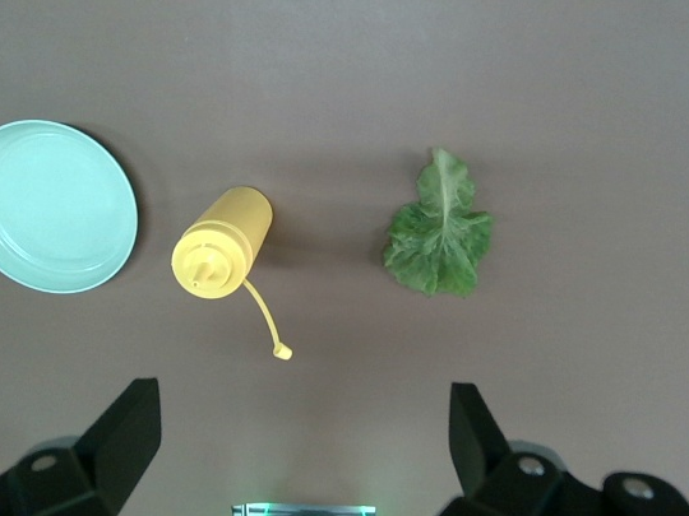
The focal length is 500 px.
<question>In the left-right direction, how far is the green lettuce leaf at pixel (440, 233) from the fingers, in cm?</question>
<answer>12.3 cm to the right.</answer>
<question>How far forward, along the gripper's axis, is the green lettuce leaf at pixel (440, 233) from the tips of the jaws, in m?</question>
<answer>~0.382 m.</answer>
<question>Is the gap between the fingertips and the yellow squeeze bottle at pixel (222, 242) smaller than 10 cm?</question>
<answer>No.</answer>
